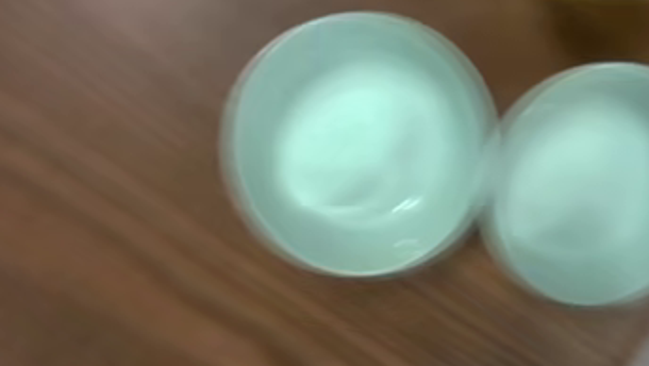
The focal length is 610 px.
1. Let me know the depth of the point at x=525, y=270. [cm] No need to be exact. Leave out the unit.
33
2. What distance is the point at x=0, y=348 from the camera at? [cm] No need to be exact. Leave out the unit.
36
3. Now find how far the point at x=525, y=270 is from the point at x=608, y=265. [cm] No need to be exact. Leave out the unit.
5
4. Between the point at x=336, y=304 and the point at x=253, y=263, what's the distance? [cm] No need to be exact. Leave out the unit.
5
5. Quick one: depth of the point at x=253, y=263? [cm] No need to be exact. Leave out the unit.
34
